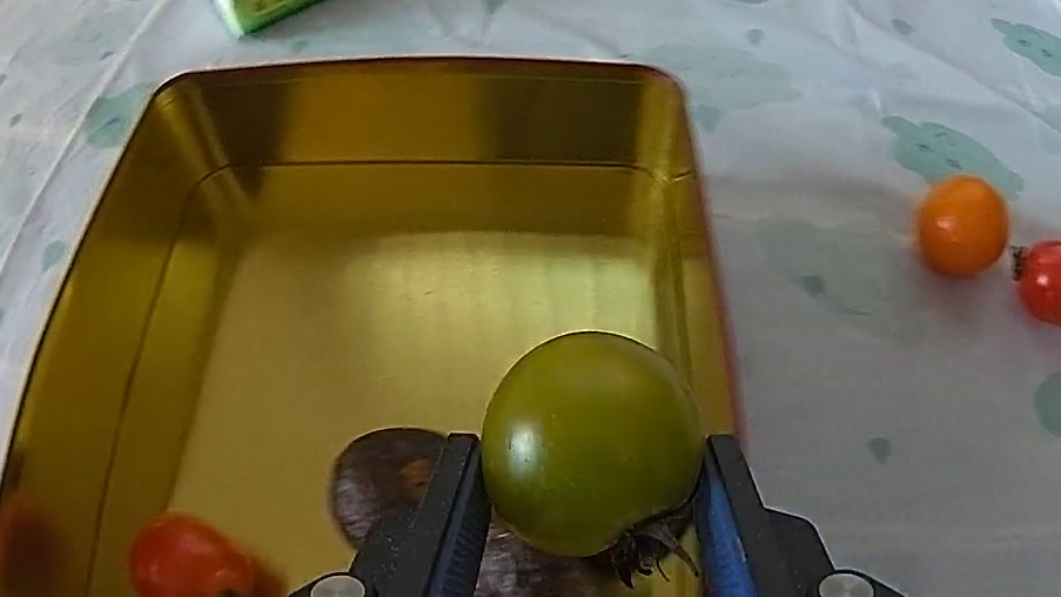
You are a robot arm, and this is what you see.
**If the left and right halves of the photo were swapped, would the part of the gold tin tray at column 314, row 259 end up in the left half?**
no

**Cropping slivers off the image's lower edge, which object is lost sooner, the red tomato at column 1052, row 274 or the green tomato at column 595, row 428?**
the green tomato

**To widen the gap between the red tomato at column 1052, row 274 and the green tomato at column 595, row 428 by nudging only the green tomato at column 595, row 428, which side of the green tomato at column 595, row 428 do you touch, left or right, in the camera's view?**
right

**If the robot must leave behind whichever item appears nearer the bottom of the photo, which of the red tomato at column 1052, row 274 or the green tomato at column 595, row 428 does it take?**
the red tomato

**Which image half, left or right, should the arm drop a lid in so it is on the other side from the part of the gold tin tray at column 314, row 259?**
right

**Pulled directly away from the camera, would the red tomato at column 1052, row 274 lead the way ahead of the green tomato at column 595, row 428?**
yes

